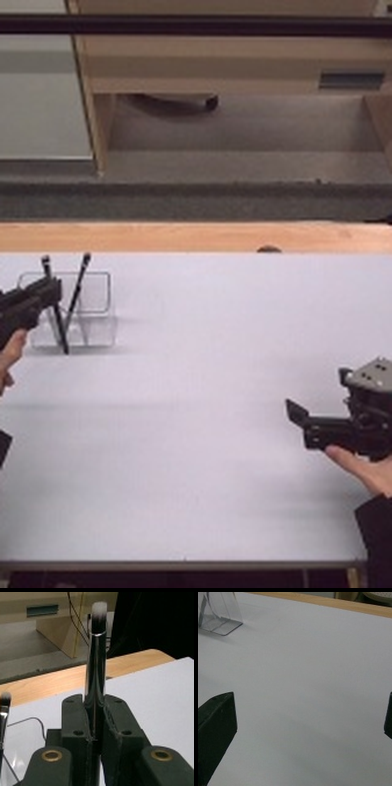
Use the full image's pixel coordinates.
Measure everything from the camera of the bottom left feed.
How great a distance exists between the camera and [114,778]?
0.082 m

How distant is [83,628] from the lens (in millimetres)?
1791

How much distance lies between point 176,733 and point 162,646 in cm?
133.7

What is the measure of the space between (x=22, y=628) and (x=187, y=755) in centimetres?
203.9

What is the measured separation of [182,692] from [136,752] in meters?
0.487

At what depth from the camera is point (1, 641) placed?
1.896 metres

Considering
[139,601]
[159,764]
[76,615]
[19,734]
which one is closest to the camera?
[159,764]

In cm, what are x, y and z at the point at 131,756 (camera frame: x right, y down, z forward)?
(1.1, 2.1, 8.0)

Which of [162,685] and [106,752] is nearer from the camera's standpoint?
[106,752]

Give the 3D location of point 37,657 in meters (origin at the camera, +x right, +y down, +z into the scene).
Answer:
(-0.429, -0.226, 1.790)

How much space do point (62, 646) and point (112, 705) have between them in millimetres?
1881

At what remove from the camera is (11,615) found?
4.638 feet

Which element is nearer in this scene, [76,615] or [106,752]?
[106,752]

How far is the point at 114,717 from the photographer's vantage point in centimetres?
9.0

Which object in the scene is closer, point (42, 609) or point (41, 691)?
point (41, 691)

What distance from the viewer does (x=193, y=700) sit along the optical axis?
20.51 inches

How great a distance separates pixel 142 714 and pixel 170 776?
1.290 feet

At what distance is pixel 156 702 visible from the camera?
0.490 meters

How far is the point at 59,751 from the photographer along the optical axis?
0.072m

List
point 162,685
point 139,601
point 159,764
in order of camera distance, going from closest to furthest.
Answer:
1. point 159,764
2. point 162,685
3. point 139,601

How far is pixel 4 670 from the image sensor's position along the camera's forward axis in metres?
1.582

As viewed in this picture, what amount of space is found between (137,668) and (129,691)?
14.5 cm

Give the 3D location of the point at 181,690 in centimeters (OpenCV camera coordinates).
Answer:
(17.3, 0.3, 54.5)
